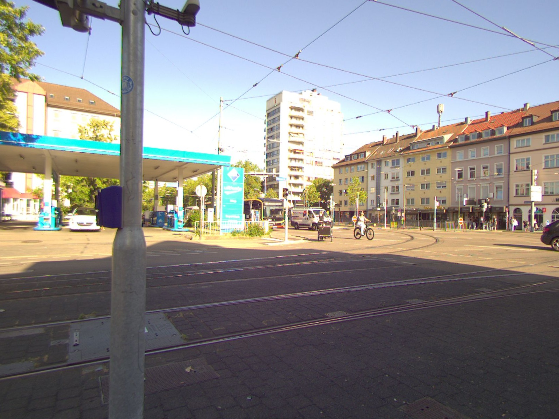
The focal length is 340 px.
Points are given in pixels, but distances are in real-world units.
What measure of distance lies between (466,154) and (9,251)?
6550 centimetres

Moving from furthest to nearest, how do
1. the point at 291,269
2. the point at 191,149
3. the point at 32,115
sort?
the point at 32,115, the point at 191,149, the point at 291,269

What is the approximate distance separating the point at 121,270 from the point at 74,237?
10287mm

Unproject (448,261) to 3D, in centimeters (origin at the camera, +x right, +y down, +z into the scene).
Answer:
(501, 147, 1022)

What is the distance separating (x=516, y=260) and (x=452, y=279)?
489 cm

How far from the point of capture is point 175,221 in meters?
25.4

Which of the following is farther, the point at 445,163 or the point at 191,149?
the point at 445,163

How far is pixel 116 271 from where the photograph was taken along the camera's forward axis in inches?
303

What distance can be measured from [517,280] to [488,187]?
58.5 meters

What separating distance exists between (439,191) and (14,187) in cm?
6839

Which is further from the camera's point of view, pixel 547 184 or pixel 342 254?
pixel 547 184

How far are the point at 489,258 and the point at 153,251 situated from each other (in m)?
11.6

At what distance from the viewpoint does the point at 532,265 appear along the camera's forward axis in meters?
9.60

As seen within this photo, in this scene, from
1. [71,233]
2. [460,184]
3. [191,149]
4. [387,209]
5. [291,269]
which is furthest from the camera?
[387,209]

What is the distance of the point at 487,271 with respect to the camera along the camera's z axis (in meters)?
8.35

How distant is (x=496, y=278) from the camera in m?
7.53

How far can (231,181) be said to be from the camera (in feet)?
65.3

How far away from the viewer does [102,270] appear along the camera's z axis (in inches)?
304

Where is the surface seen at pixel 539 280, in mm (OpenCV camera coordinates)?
(5640, 1478, 7460)

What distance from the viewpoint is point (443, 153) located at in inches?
2709

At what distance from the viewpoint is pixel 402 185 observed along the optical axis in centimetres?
7247

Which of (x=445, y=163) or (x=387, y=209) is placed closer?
(x=445, y=163)

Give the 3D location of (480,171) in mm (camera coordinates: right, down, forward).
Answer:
(34394, -6237, 58866)
